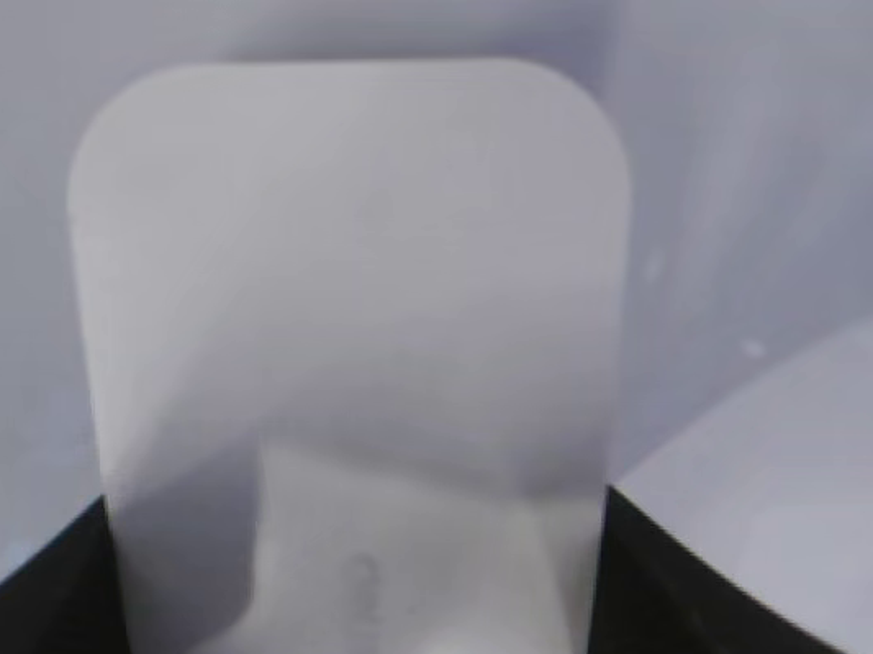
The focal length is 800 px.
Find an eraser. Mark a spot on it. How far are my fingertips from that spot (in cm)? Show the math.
Where the fingertips would meet: at (358, 528), depth ≈ 12.1 cm
Eraser: at (344, 359), depth ≈ 9.3 cm
Ahead = object depth - fingertip depth = 9.3 - 12.1 = -2.8 cm
Right of the fingertips ≈ -0.1 cm
Down from the fingertips ≈ -2.5 cm
Straight-line distance = √(ahead² + right² + down²) = √((-2.8)² + (-0.1)² + (-2.5)²) = 3.8 cm
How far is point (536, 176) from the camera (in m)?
0.09
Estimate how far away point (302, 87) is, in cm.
8.5
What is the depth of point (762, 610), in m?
0.08
